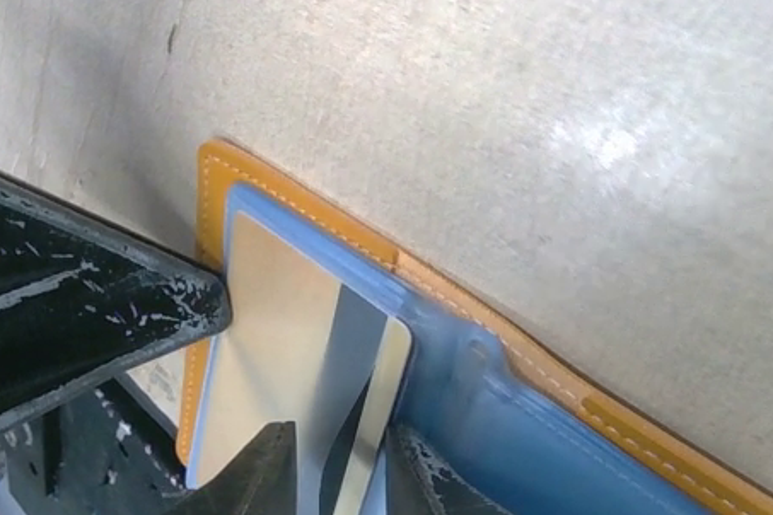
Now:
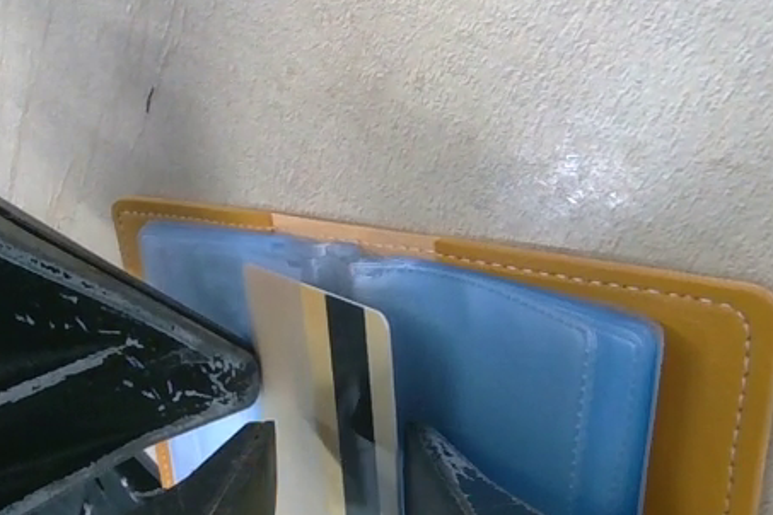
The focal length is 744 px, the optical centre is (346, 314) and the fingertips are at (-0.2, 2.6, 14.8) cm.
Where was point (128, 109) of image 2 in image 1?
[150, 50]
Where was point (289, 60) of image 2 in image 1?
out of view
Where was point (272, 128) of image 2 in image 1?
[301, 64]
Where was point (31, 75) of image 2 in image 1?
[52, 18]
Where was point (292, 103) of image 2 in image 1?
[323, 33]
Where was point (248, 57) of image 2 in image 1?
out of view
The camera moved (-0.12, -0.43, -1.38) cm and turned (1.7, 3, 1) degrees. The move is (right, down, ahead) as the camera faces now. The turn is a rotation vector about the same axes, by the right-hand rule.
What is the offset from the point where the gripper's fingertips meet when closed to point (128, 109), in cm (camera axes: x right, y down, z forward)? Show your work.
In image 1: (150, 50)
Lens distortion: small
Without the rotation = (150, 50) rotated by (-1.7, -3, -1) degrees = (105, 75)
Parallax in y = 75 - 109 = -34 px
Pixels from centre = 75 - 314 = -239 px
Depth = (focal length * move down - pixels from centre * move ahead) / parallax = (744 * (-0.43) - (-239) * (-1.38)) / (-34) = (-319.92 - 329.82) / (-34) = -649.74 / (-34) = 19.1 cm
Right of the camera = (x - centre x) * depth / focal length = (128 - 346) * 19.1 / 744 = -5.6 cm
Down from the camera = (y - centre y) * depth / focal length = (109 - 314) * 19.1 / 744 = -5.3 cm
From the fingertips = (right, down, depth) - fingertips = (-5.6, -5.3, 19.1) - (-0.2, 2.6, 14.8) = (-5.4, -7.9, 4.3) cm
Would the fingertips close on that exact spot? no
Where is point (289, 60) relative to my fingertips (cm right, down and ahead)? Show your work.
In image 1: out of view, so can't triangulate
Depth ~ 14.7 cm
Right of the camera = (x - centre x) * depth / focal length = (289 - 346) * 14.7 / 744 = -1.1 cm
Down from the camera = (y - centre y) * depth / focal length = (60 - 314) * 14.7 / 744 = -5.0 cm
From the fingertips = (right, down, depth) - fingertips = (-1.1, -5.0, 14.7) - (-0.2, 2.6, 14.8) = (-0.9, -7.6, -0.1) cm
Would the fingertips close on that exact spot? no
